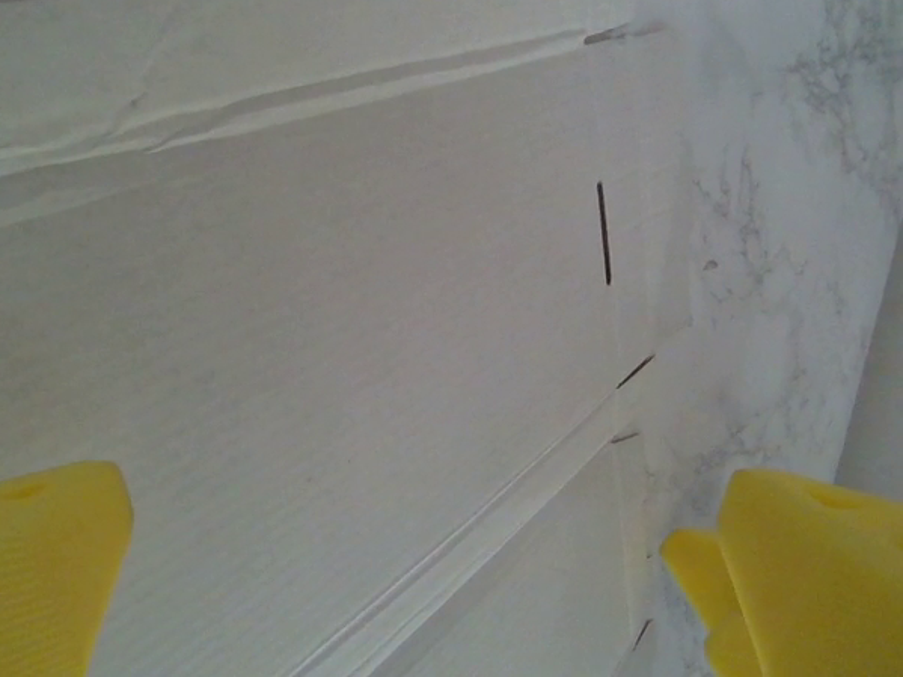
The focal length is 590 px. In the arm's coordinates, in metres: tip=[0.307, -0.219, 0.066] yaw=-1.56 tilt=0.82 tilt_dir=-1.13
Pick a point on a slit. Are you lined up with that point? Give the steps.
Slit: pixel (605, 235)
Going straight down, the gripper lands at: (257, 405)
Error right in the picture ≈ 0.141 m
Error up in the picture ≈ 0.031 m
Picture right, in the arm's axes = (cos(yaw), sin(yaw)) = (cos(-1.56), sin(-1.56)) = (0.011, -1.000)
Picture up, in the arm's axes = (-sin(yaw), cos(yaw)) = (1.000, 0.011)
Move = error right · picture right + error up · picture up = 0.141 · (0.011, -1.000) + 0.031 · (1.000, 0.011) = (0.033, -0.141) m
Target = tip + move = (0.307, -0.219) + (0.033, -0.141) = (0.340, -0.360) m
Distance to move = √(0.033² + (-0.141)²) = 0.145 m
Lined up (within 0.02 m)? 0.145 ≥ 0.02, so no
